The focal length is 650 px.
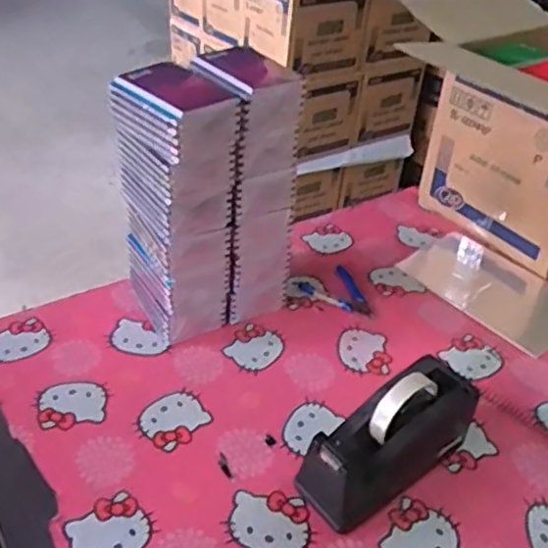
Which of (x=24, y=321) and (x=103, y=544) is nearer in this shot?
(x=103, y=544)

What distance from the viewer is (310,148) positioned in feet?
7.89

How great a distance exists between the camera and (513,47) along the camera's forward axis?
1110 millimetres

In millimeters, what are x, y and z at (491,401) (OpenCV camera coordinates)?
(278, 163, 855)

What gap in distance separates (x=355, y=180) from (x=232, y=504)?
2133mm

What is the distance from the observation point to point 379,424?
0.69 m

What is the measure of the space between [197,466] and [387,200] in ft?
2.20

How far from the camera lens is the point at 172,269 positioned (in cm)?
81.8

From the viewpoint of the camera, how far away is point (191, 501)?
70.2cm

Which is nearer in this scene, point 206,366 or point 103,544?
point 103,544

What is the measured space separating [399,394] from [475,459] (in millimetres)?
168

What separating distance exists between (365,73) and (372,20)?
19.7 cm

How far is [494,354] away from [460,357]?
0.165 feet

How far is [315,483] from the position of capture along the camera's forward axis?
2.185ft

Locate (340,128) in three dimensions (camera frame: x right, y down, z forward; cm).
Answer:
(25.0, -54.6, 244.9)

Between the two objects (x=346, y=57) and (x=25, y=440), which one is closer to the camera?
(x=25, y=440)

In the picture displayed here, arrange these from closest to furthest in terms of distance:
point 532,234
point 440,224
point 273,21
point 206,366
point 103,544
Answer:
point 103,544
point 206,366
point 532,234
point 440,224
point 273,21

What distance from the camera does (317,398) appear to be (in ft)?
2.72

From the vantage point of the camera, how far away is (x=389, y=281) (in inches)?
41.09

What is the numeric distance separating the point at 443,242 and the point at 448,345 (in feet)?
1.04

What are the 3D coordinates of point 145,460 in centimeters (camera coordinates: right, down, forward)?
(-14.5, 21.0, 74.1)

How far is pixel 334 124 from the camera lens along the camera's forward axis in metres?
2.42

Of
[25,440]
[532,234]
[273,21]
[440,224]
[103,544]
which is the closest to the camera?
[103,544]
